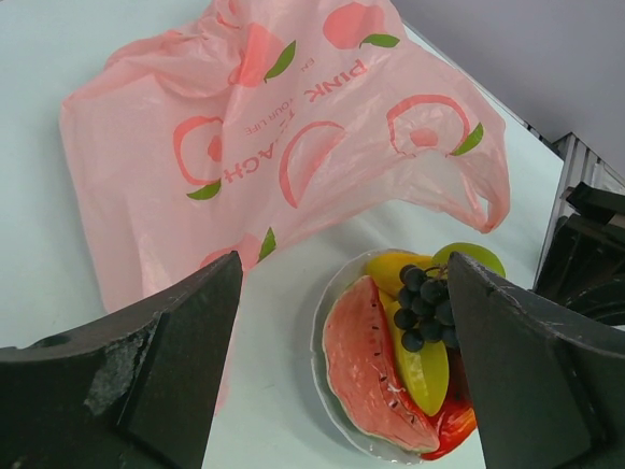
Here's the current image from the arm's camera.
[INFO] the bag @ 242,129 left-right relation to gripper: left
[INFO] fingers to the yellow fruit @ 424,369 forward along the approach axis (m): 0.04
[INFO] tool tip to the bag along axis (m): 0.24
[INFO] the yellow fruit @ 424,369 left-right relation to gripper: right
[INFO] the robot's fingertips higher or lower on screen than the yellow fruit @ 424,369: higher
